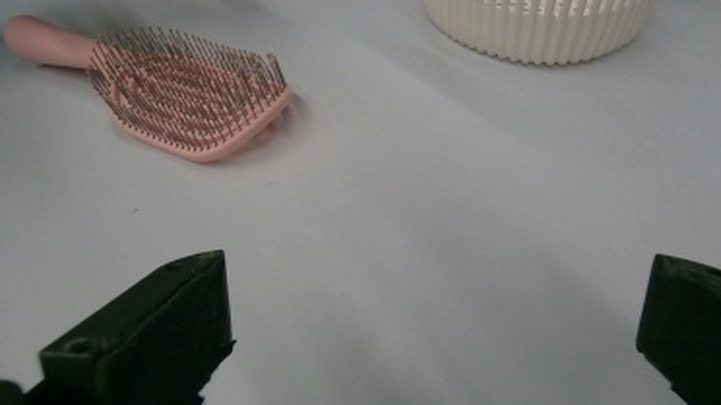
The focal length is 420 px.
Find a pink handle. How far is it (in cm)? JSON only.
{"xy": [41, 43], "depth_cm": 27.9}
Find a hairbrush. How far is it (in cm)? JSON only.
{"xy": [192, 92], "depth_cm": 24.3}
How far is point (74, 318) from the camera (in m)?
0.18
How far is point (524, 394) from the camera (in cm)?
14.2
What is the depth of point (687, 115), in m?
0.22
